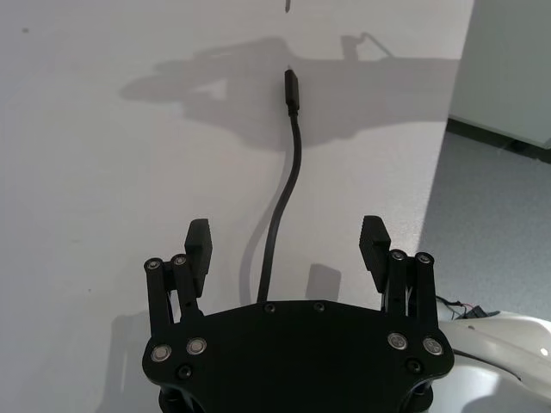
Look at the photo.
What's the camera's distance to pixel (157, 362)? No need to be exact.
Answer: 4 in
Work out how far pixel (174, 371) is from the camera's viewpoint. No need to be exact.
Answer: 4 in
